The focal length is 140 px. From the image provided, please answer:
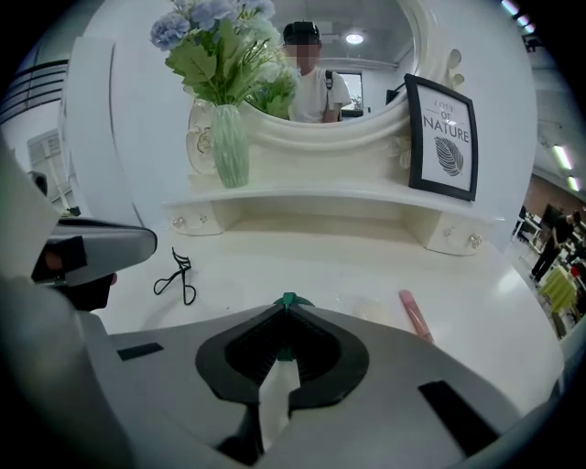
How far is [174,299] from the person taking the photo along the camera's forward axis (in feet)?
0.46

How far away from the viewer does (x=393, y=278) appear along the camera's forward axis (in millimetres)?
150

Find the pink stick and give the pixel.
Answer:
(415, 314)

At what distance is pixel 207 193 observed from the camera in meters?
0.21

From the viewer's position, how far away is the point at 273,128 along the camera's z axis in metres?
0.22

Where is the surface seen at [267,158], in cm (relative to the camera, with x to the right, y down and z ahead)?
(-4.9, -16.2, 26.3)

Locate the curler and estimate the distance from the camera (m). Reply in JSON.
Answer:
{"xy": [182, 271], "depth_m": 0.166}

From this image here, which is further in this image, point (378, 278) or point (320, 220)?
point (320, 220)

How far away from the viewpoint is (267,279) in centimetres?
16.7

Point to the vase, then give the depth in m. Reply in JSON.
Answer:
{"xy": [228, 147], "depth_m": 0.164}

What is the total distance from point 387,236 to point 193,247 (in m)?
0.36

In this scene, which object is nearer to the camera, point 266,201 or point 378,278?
point 378,278

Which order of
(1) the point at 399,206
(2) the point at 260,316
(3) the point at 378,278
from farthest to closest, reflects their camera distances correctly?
(1) the point at 399,206 > (3) the point at 378,278 > (2) the point at 260,316

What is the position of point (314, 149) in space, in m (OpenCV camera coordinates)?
(0.043, -0.161, 0.231)

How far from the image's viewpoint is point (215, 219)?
24.8cm

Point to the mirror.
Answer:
(366, 72)

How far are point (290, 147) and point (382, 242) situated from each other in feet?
0.79

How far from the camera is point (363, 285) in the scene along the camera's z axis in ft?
0.49

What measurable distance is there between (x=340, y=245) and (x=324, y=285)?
0.274ft

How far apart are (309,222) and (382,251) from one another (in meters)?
0.15

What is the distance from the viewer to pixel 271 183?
217 mm
